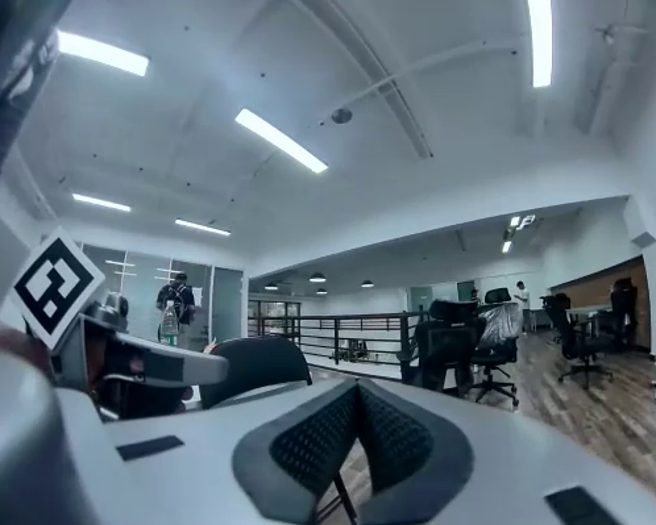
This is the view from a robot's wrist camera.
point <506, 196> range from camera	79 in.
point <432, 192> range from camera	109 in.
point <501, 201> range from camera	81 in.
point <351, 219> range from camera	151 in.
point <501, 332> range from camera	67 in.
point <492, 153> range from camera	86 in.
